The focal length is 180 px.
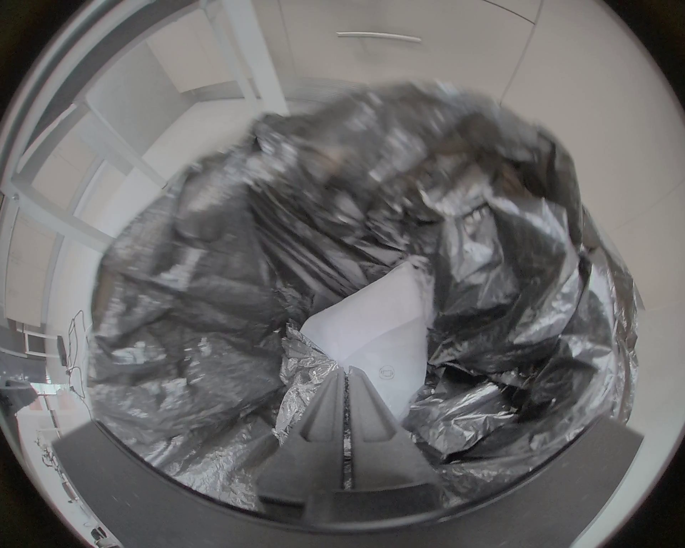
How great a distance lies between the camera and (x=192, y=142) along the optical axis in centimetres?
44.9
